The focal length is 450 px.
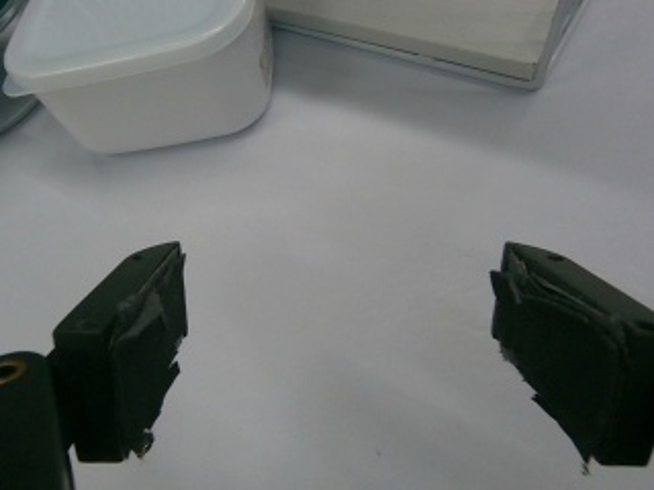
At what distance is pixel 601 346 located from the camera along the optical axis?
0.07 metres

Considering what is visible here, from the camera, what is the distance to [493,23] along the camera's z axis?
237mm

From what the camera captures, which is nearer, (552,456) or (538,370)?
(538,370)

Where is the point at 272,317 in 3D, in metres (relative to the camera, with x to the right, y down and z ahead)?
(-0.023, 0.031, 0.188)

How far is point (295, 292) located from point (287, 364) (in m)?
0.03

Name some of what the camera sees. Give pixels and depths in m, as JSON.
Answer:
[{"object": "white container", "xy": [139, 66], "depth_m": 0.190}]

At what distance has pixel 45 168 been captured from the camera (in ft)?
0.83

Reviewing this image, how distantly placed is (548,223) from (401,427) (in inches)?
4.14

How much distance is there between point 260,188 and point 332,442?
0.12 m

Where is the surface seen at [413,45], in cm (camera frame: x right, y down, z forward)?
(4.7, -10.8, 24.4)

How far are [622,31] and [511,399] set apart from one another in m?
0.21

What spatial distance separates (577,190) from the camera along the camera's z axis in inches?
7.81

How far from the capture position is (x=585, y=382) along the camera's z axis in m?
0.07

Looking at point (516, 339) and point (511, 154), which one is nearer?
point (516, 339)

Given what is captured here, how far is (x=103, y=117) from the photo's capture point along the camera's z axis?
0.21 meters

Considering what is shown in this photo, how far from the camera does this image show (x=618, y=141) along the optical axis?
0.21 metres

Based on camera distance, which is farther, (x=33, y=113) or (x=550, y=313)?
(x=33, y=113)

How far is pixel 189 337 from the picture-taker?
0.19 metres
